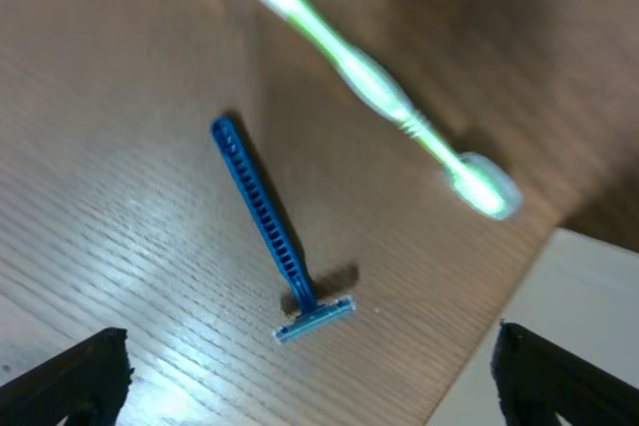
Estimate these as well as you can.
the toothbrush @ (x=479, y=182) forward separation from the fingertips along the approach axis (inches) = 4.1
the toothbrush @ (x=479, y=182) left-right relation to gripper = right
